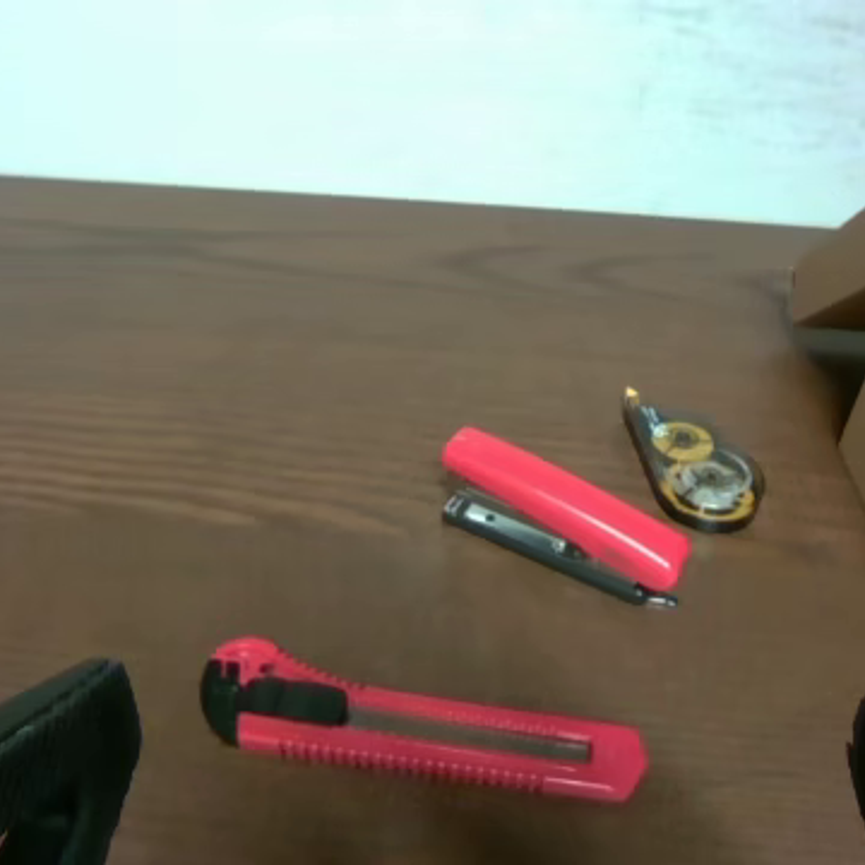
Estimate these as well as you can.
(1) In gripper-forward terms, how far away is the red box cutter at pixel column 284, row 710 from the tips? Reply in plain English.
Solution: Depth-wise, along the approach, the red box cutter at pixel column 284, row 710 lies in front of the fingers by 11 cm.
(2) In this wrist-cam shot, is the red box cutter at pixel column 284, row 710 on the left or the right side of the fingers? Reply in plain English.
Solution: The lateral correction needed for the red box cutter at pixel column 284, row 710 is to the left.
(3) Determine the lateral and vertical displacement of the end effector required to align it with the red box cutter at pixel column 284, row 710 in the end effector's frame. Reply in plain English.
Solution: The sideways and vertical offset from the gripper's axis to the red box cutter at pixel column 284, row 710 is 6 cm left and 11 cm down.
